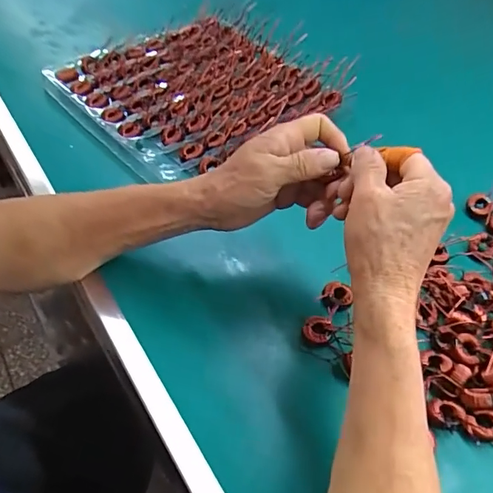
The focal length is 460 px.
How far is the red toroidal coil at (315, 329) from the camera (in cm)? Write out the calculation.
Edge pixels: (301, 331), (333, 331)
Actual span ~ 2.8 cm
Span in the image = 333 - 301 = 32 px
Depth = focal length * actual span / span in the image = 460 * 2.8 / 32 = 40.2 cm
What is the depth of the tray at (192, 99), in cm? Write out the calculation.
Edge pixels: (43, 71), (341, 99)
Actual span ~ 37.3 cm
Span in the image = sqrt((341 - 43)**2 + (99 - 71)**2) = 299 px
Depth = focal length * actual span / span in the image = 460 * 37.3 / 299 = 57.4 cm
